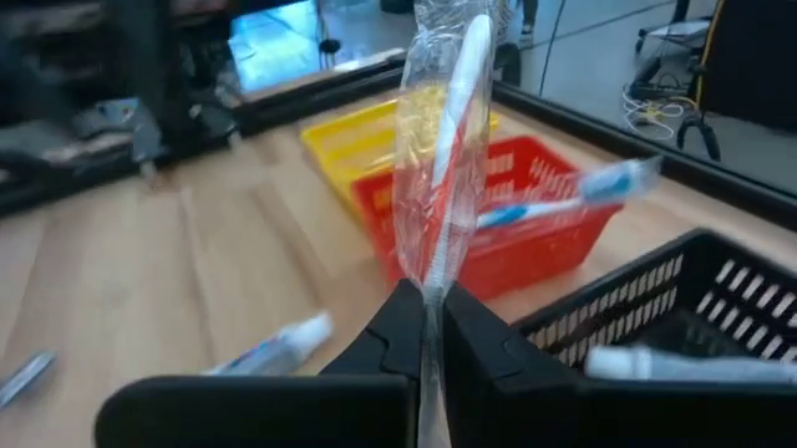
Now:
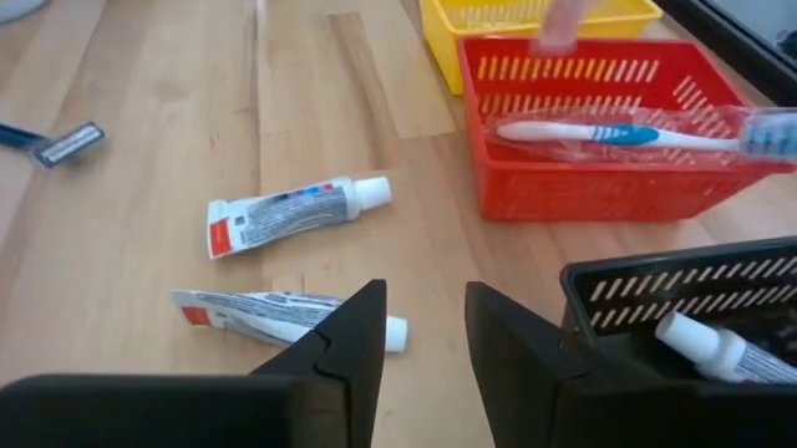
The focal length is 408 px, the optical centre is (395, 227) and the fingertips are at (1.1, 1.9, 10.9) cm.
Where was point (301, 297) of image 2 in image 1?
out of view
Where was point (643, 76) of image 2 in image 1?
[505, 166]
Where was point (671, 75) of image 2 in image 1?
[524, 160]
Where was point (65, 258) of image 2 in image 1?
out of view
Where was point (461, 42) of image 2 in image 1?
[354, 185]
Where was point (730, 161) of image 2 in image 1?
[585, 212]
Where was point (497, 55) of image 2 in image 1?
[385, 186]
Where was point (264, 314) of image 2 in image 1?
out of view
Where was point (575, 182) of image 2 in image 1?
[488, 263]
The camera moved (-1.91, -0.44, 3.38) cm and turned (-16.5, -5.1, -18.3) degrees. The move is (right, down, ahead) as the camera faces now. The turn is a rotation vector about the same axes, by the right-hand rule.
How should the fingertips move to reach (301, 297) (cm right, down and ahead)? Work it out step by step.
Same point in image 1: out of view, so can't triangulate
Estimated depth ~ 18.0 cm
Right of the camera = (x - centre x) * depth / focal length = (301 - 395) * 18.0 / 408 = -4.1 cm
Down from the camera = (y - centre y) * depth / focal length = (297 - 227) * 18.0 / 408 = 3.1 cm
From the fingertips = (right, down, depth) - fingertips = (-4.1, 3.1, 18.0) - (1.1, 1.9, 10.9) = (-5.2, 1.2, 7.1) cm
Between the fingers? no
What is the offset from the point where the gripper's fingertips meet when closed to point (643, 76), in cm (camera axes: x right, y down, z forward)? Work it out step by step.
Same point in image 1: (505, 166)
Lens distortion: small
With the camera's turn undone = (505, 166) rotated by (16.5, 5.1, 18.3) degrees = (590, 85)
Shift in x = 590 - 643 = -53 px
Pixels from centre = 590 - 395 = 195 px
Depth = (focal length * move right - pixels from centre * move ahead) / shift = (408 * (-1.91) - 195 * 3.38) / (-53) = (-779.28 - 659.1) / (-53) = -1438.38 / (-53) = 27.1 cm
Right of the camera ~ 16.6 cm
Down from the camera ~ -10.2 cm
From the fingertips = (right, down, depth) - fingertips = (16.6, -10.2, 27.1) - (1.1, 1.9, 10.9) = (15.5, -12.1, 16.2) cm
Between the fingers? no
